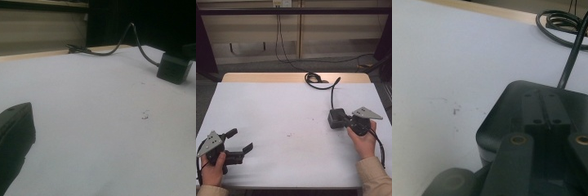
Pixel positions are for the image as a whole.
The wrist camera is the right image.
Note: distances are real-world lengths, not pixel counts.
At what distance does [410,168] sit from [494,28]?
25.6 centimetres

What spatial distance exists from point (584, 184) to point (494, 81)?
18.9 cm

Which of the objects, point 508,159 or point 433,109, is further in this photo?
point 433,109

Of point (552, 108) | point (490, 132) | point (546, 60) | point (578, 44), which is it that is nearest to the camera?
point (552, 108)

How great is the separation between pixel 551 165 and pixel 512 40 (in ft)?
0.852

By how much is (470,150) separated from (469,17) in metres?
0.293

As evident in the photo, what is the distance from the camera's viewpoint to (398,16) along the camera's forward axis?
417 mm

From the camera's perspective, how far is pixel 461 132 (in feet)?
0.611

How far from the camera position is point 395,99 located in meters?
0.230

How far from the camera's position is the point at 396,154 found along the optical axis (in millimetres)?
177

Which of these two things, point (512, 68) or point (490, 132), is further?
point (512, 68)

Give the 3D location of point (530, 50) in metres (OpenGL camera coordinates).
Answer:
(0.057, 0.067, -0.283)

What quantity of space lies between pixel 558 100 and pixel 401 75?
8.66 inches

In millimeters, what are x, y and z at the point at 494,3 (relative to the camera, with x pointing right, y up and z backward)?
(36, 724, -1564)

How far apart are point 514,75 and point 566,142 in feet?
0.582

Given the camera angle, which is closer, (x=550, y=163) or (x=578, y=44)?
(x=550, y=163)

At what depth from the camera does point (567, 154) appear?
67 millimetres

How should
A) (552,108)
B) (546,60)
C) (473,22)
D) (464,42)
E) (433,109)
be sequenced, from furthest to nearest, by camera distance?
(473,22), (464,42), (546,60), (433,109), (552,108)

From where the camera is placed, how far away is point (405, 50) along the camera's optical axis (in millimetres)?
310

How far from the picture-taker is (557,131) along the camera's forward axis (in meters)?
0.073

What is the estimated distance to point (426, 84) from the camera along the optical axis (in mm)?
245

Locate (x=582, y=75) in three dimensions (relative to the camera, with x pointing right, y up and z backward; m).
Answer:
(0.109, 0.026, -0.228)

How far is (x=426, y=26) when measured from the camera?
37.0cm
